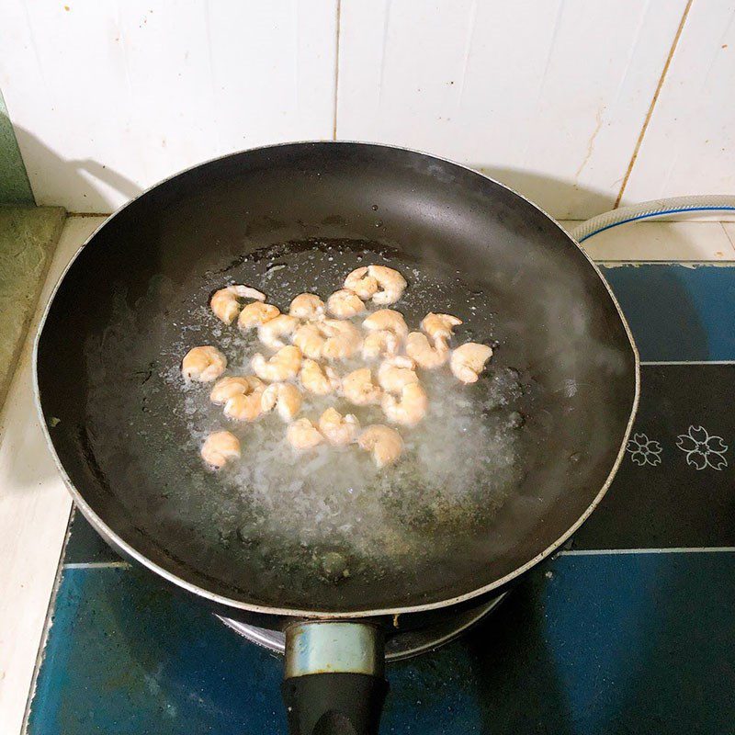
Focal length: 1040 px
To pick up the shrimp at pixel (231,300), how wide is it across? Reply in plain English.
0.017m wide.

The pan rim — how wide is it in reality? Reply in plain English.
0.254m, roughly.

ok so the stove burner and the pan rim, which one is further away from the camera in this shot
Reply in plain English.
The stove burner is further.

